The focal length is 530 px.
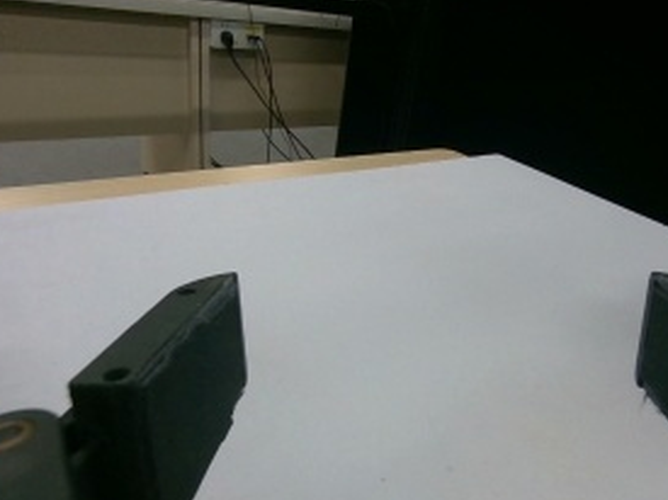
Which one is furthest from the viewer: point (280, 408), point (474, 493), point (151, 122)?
point (151, 122)

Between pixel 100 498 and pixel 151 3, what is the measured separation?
1630 millimetres

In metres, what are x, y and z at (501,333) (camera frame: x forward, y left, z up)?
(0.341, -0.112, -0.056)

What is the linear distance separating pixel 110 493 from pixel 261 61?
180.8 cm

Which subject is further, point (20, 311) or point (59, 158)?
point (59, 158)

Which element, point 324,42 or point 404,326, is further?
point 324,42

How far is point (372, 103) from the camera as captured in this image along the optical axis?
1637mm

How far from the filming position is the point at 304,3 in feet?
5.00

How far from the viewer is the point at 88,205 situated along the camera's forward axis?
0.45 meters

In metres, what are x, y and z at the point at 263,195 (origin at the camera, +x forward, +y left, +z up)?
(0.510, 0.064, 0.051)

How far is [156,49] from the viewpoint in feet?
5.06

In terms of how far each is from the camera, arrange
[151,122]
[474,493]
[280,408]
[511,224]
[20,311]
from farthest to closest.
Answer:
[151,122] → [511,224] → [20,311] → [280,408] → [474,493]

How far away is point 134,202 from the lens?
1.527 feet

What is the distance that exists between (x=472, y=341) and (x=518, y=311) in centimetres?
6.0

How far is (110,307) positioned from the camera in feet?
1.08

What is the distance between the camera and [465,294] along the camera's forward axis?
381mm

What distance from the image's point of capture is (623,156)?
106.9 centimetres

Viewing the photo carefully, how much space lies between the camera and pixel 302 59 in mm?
1831

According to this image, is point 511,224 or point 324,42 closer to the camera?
point 511,224

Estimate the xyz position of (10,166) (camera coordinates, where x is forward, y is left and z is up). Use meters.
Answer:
(1.438, 0.804, 0.209)

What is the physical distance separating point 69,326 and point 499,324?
262mm

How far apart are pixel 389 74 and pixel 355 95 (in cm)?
12.7

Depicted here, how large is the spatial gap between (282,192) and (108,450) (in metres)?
0.47
